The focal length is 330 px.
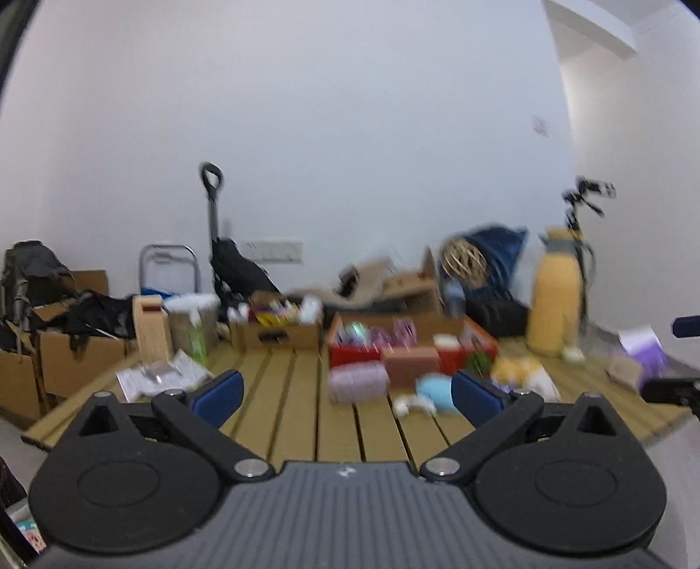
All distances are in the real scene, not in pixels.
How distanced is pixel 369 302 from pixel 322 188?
615 mm

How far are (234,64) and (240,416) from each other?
4.645 feet

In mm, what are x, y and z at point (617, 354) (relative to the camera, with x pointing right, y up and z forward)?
(552, -127, 493)

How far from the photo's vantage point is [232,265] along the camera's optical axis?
106.0 cm

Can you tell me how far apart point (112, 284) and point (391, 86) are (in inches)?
60.69

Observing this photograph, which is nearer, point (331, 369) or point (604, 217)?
point (331, 369)

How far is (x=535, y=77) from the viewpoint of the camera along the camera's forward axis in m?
1.223

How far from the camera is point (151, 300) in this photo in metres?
0.599

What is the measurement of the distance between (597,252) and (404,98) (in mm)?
1976

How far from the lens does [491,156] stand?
4.215 ft

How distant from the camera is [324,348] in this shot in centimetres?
75.8

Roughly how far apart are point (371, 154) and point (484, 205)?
54.2 centimetres

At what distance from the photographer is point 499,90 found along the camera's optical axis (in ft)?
4.040

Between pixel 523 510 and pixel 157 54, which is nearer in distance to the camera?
pixel 523 510

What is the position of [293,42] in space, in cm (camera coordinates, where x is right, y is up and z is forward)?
(-24.7, 111.8, 113.4)

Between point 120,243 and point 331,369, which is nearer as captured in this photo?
point 331,369

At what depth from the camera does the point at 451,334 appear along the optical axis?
2.571ft

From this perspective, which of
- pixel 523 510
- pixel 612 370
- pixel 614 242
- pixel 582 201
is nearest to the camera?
pixel 523 510

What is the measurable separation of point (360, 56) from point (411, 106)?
328 mm

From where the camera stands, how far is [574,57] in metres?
1.915

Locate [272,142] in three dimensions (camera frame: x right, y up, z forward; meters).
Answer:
(-0.310, 0.614, 1.214)

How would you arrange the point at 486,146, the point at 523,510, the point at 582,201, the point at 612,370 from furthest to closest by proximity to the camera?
the point at 486,146 → the point at 582,201 → the point at 612,370 → the point at 523,510

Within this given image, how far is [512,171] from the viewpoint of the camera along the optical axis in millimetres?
1301
